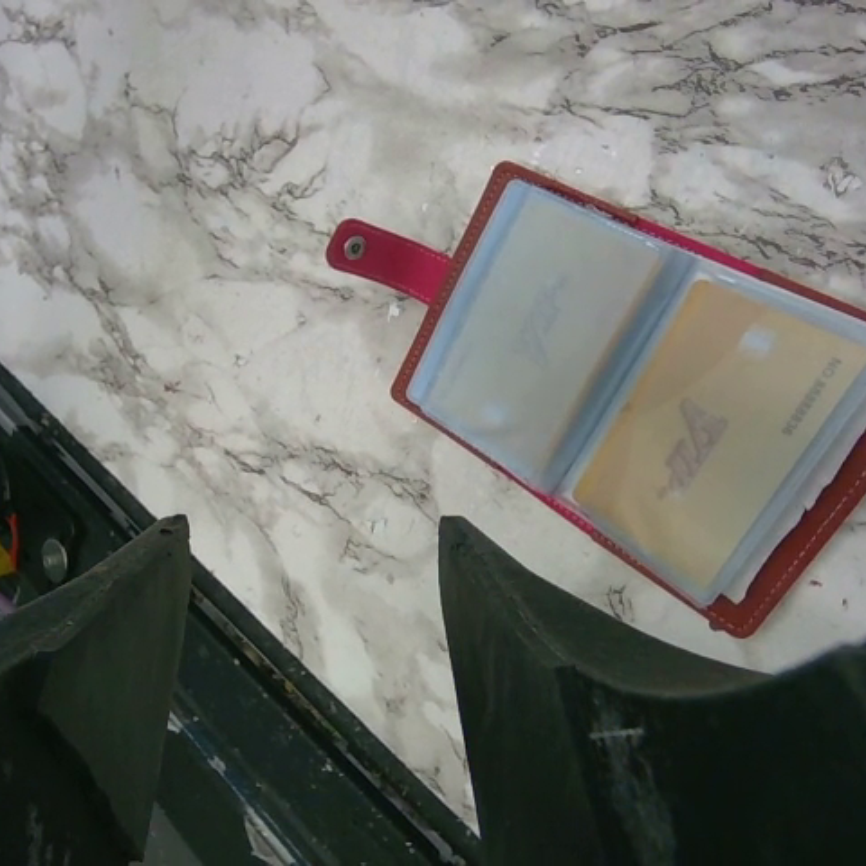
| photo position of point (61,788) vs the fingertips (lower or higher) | lower |
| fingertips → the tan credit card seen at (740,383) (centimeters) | 15 |
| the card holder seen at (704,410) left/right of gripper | right |
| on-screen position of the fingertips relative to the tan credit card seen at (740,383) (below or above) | below |
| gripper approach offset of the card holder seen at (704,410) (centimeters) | 7 |
